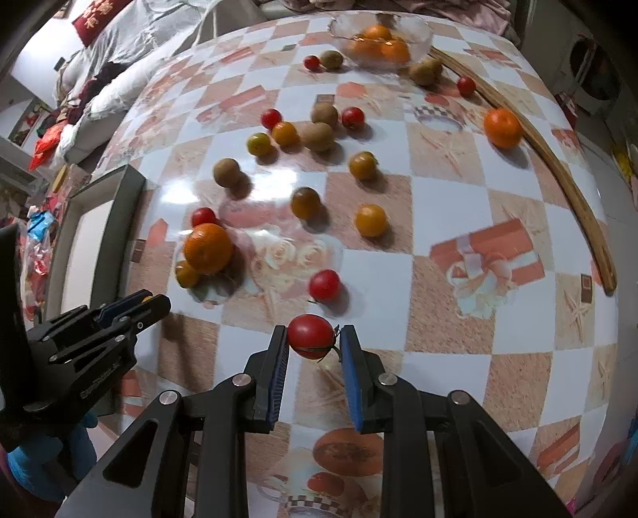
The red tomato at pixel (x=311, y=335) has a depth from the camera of 0.11 meters.
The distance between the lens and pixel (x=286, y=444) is 0.14 meters.
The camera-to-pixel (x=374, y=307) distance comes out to 0.15 meters.
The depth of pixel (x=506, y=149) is 0.15 meters.
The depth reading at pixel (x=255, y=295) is 0.17 meters.
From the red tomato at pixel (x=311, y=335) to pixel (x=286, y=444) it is 0.10 meters.
